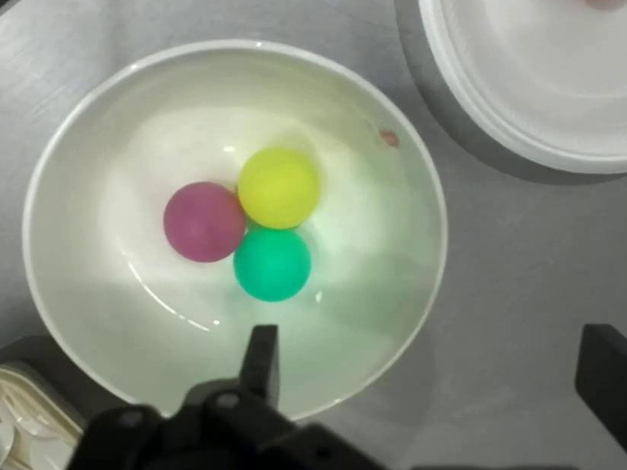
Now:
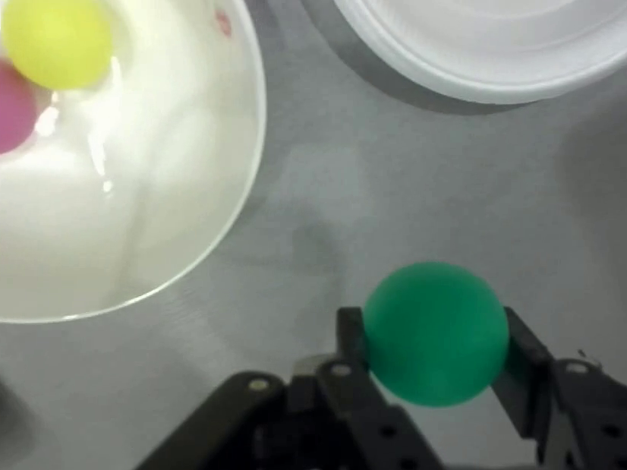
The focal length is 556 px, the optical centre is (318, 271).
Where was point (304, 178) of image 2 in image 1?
[462, 264]
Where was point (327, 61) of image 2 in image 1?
[470, 164]
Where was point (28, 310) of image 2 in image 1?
hidden
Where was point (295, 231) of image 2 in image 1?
[459, 310]
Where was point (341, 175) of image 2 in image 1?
[495, 255]
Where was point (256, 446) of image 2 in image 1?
on the gripper
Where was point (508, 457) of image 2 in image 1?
out of view
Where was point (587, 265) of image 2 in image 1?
out of view
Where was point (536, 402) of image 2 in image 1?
on the gripper
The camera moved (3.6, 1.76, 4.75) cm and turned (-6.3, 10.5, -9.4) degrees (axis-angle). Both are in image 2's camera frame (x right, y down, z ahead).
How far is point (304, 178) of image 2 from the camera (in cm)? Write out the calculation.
Same point in image 1: (462, 264)
Lens distortion: small
Without the rotation = (462, 264) rotated by (6.3, -10.5, 9.4) degrees = (362, 219)
Disparity in x = 362 - 304 = 58 px
Pixels from centre = 362 - 318 = 44 px
Depth = (focal length * move right - pixels from centre * move ahead) / disparity = (556 * 3.6 - 44 * 4.75) / 58 = (2001.6 - 209) / 58 = 1792.6 / 58 = 30.9 cm
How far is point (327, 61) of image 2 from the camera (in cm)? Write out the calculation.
Same point in image 1: (470, 164)
Lens distortion: small
Without the rotation = (470, 164) rotated by (6.3, -10.5, 9.4) degrees = (387, 122)
Disparity in y = 122 - 61 = 61 px
Pixels from centre = 122 - 271 = -149 px
Depth = (focal length * move down - pixels from centre * move ahead) / disparity = (556 * 1.76 - (-149) * 4.75) / 61 = (978.56 - (-707.75)) / 61 = 1686.31 / 61 = 27.6 cm
